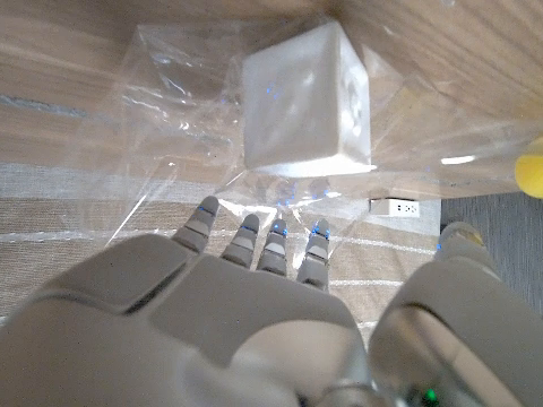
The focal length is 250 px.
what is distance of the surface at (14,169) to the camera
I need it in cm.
41.4
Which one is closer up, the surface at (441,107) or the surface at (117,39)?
surface at (117,39)
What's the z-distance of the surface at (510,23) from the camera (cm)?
10.3
